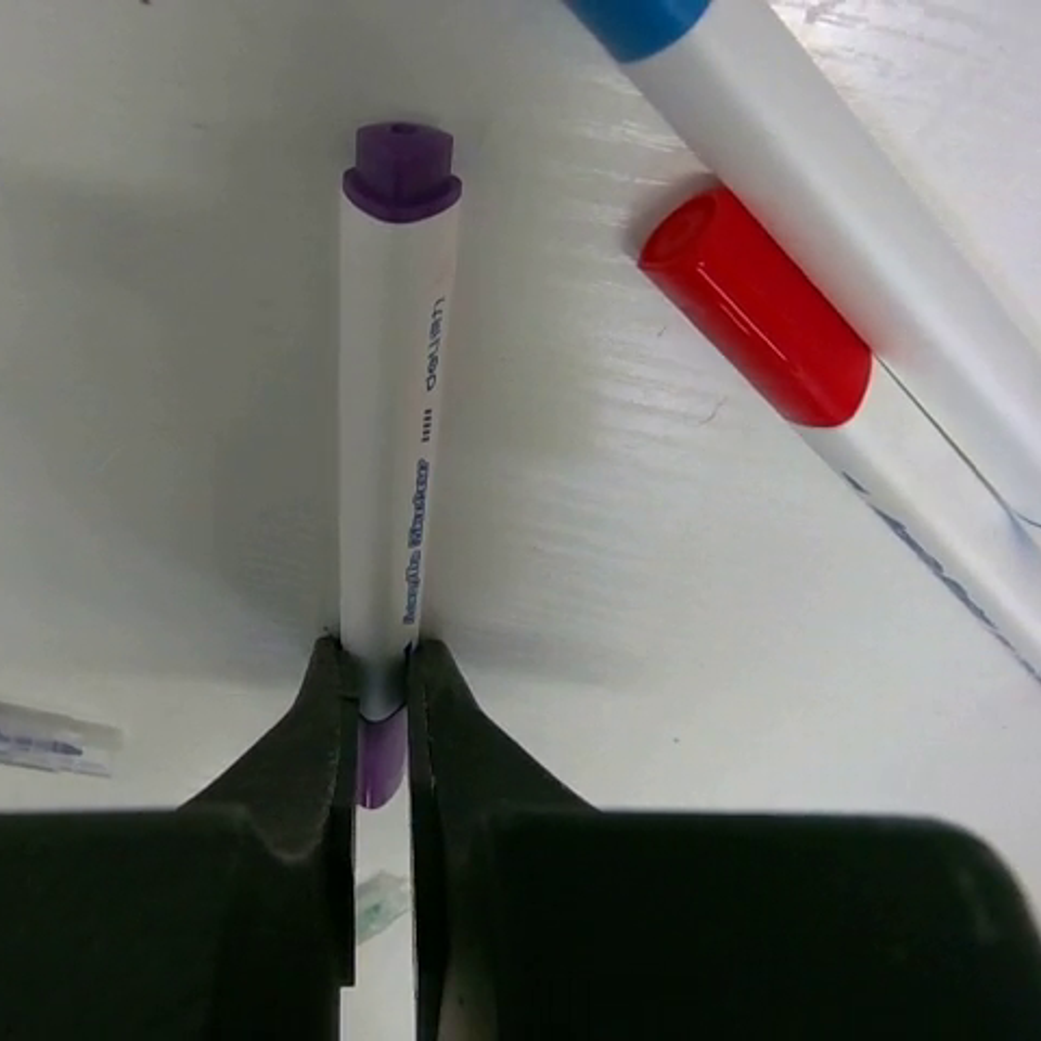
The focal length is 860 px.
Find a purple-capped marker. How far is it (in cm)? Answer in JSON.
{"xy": [400, 434], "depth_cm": 10.9}
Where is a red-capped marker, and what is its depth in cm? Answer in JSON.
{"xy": [755, 337], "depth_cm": 9.6}
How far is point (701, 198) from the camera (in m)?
0.092
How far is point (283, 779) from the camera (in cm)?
8.5
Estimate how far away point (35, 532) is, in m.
0.131
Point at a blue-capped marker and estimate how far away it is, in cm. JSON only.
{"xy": [842, 152], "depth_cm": 8.7}
